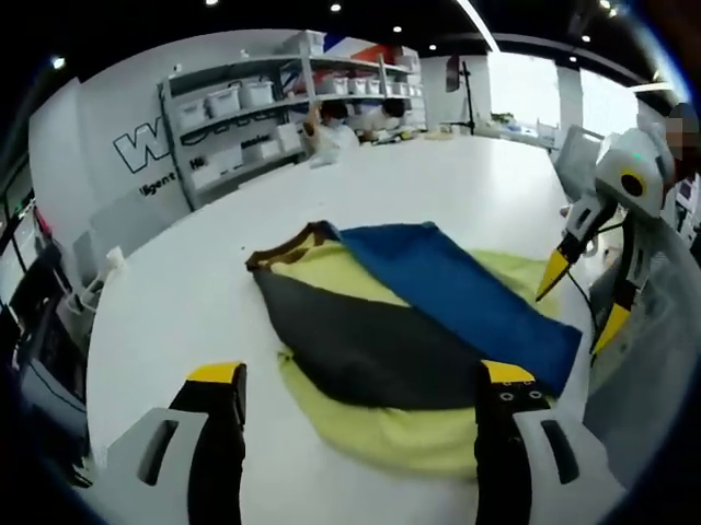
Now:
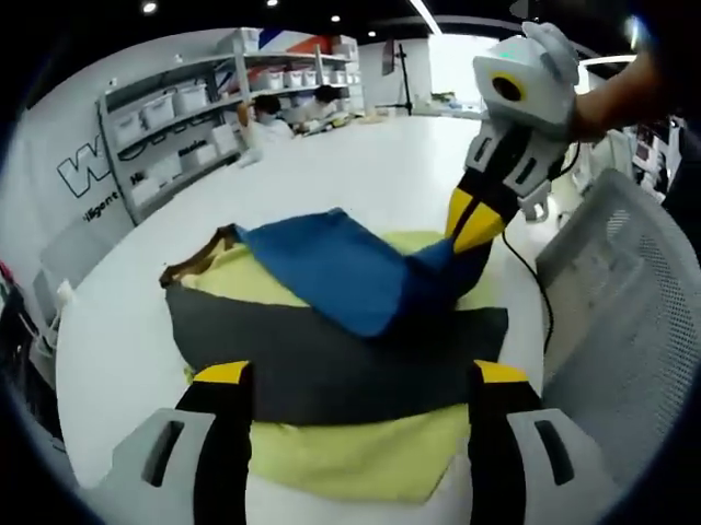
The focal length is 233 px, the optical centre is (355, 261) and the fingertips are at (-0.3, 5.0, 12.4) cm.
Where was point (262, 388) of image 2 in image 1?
[361, 376]
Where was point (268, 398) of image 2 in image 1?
[365, 384]
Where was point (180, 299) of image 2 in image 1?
[273, 284]
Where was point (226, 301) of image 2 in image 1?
[324, 292]
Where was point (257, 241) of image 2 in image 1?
[354, 241]
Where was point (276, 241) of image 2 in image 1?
[373, 243]
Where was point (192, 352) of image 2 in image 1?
[289, 336]
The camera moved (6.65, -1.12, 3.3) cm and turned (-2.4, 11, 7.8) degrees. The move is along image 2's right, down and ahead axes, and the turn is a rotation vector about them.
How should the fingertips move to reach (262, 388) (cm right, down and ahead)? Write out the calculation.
Match in image 1: (361, 376)
Lens distortion: too large to triangulate
Depth by eye ≈ 16.0 cm
Right of the camera ≈ -7.6 cm
Down from the camera ≈ 10.5 cm
Offset = (right, down, depth) − fingertips = (-7.6, 10.5, 16.0) − (-0.3, 5.0, 12.4) = (-7.3, 5.5, 3.6) cm
Between the fingers? no
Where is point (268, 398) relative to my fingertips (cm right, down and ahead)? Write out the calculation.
Match in image 1: (365, 384)
Lens distortion: too large to triangulate
Depth by eye ≈ 15.4 cm
Right of the camera ≈ -6.9 cm
Down from the camera ≈ 11.0 cm
Offset = (right, down, depth) − fingertips = (-6.9, 11.0, 15.4) − (-0.3, 5.0, 12.4) = (-6.6, 6.0, 3.0) cm
Between the fingers? no
